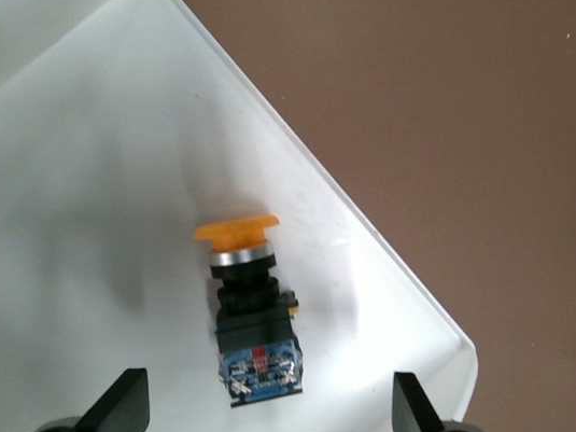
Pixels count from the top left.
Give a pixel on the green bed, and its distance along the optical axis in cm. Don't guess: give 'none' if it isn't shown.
none
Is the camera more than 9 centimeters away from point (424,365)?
yes
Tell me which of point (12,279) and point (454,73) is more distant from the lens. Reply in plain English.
point (454,73)
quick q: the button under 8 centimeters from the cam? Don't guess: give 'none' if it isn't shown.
no
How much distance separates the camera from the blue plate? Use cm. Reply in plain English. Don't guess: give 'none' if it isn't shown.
none
